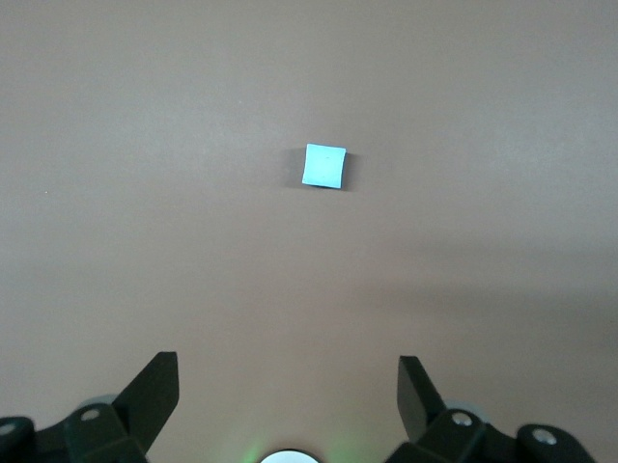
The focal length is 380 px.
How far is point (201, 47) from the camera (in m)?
0.613
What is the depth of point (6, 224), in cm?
67.3
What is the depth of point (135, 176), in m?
0.649
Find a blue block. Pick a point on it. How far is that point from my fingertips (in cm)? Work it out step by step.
Where the fingertips would meet: pixel (288, 376), depth ≈ 16.4 cm
Blue block: pixel (324, 159), depth ≈ 57.7 cm
Ahead = object depth - fingertip depth = 57.7 - 16.4 = 41.3 cm
Right of the fingertips ≈ 3.0 cm
Down from the fingertips ≈ -17.9 cm
Straight-line distance = sqrt(ahead^2 + right^2 + down^2) = sqrt(41.3^2 + 3.0^2 + (-17.9)^2) = 45.1 cm
